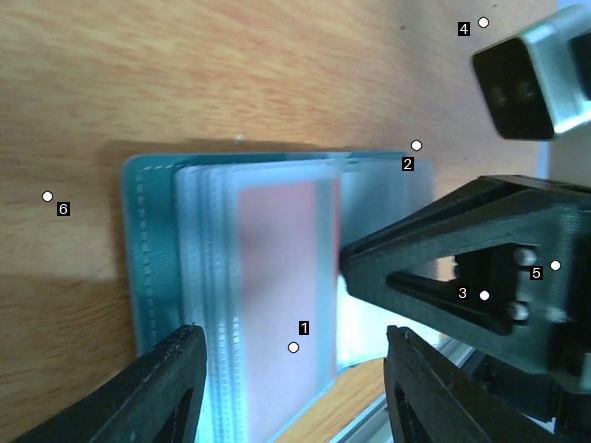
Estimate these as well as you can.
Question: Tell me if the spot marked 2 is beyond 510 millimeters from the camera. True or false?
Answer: False

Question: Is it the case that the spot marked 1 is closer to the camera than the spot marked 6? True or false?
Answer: False

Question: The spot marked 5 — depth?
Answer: 118 millimeters

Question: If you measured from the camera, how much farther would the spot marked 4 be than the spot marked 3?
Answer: 145 millimeters

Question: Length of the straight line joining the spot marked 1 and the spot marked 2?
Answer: 149 millimeters

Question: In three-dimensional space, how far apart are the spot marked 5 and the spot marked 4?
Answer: 256 millimeters

